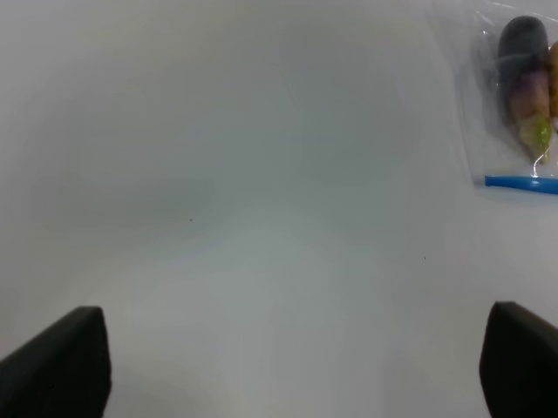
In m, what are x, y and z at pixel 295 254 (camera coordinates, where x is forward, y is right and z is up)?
(0.397, 0.008, -0.032)

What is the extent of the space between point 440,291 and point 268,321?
0.432ft

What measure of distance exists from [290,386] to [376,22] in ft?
1.286

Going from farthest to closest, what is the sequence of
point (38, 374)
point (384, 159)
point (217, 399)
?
1. point (384, 159)
2. point (217, 399)
3. point (38, 374)

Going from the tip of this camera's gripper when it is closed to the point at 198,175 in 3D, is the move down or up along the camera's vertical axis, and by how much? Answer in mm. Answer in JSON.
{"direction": "up", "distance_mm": 60}

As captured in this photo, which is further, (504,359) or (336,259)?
(336,259)

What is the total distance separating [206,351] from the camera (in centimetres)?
34.8

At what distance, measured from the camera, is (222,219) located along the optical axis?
0.406m

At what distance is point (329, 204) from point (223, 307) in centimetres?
12.3

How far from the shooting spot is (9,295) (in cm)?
35.3

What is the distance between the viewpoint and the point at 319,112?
47.8 centimetres

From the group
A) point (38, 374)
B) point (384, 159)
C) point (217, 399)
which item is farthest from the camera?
point (384, 159)

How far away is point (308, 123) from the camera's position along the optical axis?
1.540 feet

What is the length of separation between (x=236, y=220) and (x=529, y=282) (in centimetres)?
23.0

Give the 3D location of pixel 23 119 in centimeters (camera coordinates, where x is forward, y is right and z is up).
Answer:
(42.7, -20.8, 7.4)

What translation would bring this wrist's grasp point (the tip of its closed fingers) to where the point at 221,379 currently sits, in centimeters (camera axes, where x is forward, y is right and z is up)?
(21.6, -4.4, -7.7)

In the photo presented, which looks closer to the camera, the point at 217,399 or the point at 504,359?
the point at 504,359

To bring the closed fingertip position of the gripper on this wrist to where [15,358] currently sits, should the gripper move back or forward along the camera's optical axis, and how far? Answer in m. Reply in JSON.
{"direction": "back", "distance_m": 0.027}

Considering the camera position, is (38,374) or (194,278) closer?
(38,374)

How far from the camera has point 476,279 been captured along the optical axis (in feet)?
1.329

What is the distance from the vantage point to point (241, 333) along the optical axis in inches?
14.11

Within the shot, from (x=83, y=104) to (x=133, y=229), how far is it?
129mm

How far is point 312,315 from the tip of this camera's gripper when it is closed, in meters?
0.252

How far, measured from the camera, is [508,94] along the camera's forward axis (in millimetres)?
497

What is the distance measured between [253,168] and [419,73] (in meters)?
0.208

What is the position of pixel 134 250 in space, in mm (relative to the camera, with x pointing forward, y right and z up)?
(382, -108, -27)

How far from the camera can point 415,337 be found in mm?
372
